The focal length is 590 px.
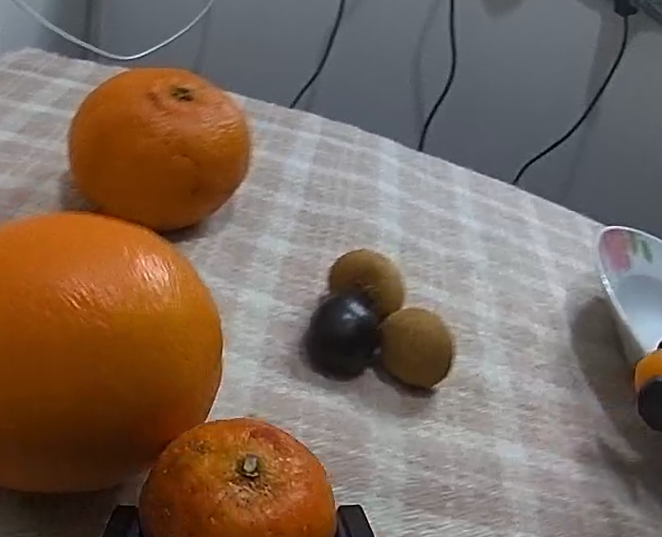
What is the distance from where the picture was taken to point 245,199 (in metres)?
0.260

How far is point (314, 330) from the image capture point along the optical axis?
0.624 ft

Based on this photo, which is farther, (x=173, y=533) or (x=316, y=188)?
(x=316, y=188)

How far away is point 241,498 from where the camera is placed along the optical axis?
9.3 centimetres

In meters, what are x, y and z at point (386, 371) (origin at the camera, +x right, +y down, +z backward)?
(0.020, 0.035, -0.200)

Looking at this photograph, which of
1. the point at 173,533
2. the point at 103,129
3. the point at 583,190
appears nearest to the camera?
the point at 173,533

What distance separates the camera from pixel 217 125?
0.212m

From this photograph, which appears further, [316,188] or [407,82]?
[407,82]

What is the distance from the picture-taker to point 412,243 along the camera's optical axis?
10.86 inches

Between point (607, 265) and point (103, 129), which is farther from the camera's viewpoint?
point (607, 265)

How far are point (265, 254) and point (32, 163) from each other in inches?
4.53

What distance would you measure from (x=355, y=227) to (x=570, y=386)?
0.388 ft

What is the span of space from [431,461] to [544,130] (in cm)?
46.1

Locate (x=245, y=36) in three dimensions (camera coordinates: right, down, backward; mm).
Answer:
(-71, -216, -509)

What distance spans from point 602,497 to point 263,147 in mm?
232

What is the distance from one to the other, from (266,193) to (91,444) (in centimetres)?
18.1

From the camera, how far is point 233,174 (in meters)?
0.219

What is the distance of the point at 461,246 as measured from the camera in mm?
290

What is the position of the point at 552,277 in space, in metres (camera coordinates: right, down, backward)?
(0.120, 0.001, -0.302)

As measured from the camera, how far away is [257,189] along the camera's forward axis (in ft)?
0.889

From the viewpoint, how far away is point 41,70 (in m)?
0.319

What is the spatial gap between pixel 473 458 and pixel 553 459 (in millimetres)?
37

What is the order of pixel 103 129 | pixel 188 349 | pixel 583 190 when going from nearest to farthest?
pixel 188 349 < pixel 103 129 < pixel 583 190
